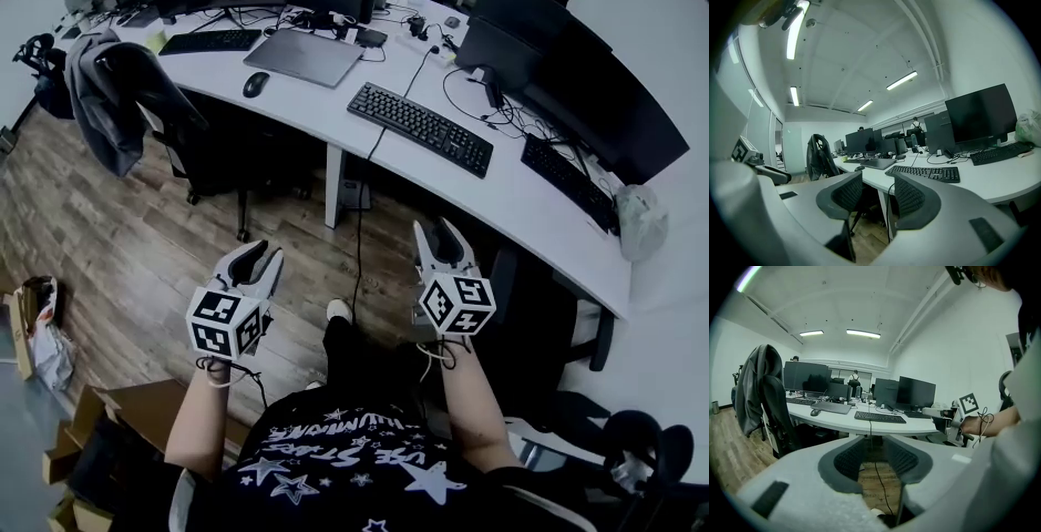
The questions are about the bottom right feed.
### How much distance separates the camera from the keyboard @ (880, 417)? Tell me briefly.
Roughly 65 cm.

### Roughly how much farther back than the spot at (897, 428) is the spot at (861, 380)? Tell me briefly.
Around 347 cm, I think.

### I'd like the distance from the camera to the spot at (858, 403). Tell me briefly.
108 cm, roughly.

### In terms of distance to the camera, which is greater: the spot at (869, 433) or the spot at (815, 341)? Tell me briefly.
Probably the spot at (815, 341).

